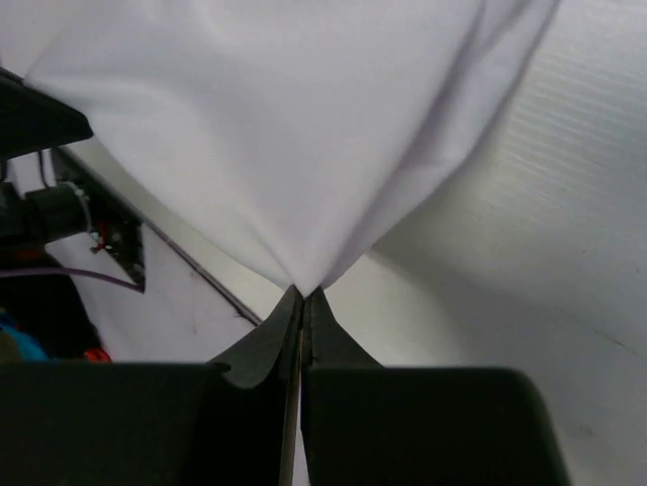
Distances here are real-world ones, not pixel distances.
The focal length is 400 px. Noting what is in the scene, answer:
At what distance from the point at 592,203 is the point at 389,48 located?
0.336 ft

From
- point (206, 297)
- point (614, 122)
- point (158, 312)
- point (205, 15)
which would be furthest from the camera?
point (158, 312)

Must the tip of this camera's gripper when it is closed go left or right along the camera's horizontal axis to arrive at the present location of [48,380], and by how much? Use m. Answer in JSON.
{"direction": "left", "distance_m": 0.017}

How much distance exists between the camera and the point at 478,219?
18.4 centimetres

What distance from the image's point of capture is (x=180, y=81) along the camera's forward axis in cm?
21.9

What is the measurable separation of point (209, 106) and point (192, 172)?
0.04m

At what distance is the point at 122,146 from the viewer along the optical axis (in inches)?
8.90

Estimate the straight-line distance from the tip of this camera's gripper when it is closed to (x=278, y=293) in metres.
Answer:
0.16

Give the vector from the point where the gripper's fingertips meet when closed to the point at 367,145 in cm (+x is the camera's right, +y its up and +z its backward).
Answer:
(2.6, 6.2, -2.5)

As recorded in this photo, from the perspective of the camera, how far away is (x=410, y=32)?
0.16 m

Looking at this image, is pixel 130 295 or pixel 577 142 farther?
pixel 130 295

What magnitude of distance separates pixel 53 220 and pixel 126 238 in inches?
3.18

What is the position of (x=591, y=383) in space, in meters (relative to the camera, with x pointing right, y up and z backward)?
(0.120, -0.060, -0.175)

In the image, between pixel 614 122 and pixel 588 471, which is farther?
pixel 588 471

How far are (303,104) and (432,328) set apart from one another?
138mm

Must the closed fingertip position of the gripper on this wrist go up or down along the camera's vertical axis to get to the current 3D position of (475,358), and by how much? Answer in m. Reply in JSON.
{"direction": "down", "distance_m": 0.042}

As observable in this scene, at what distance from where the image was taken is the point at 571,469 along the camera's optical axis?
0.20m

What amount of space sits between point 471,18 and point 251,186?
0.12m

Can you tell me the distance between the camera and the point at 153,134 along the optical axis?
8.67 inches

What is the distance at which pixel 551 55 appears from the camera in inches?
5.66

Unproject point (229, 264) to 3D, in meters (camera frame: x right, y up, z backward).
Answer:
(-0.080, -0.013, -0.340)

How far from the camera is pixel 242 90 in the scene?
205 millimetres

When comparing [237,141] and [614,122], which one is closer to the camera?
[614,122]

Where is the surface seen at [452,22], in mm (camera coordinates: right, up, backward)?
(49, 87, -151)

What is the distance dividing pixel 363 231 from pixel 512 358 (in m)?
0.10

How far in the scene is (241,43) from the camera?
203mm

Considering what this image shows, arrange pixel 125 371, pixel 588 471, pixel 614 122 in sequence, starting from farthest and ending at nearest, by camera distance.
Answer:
1. pixel 588 471
2. pixel 614 122
3. pixel 125 371
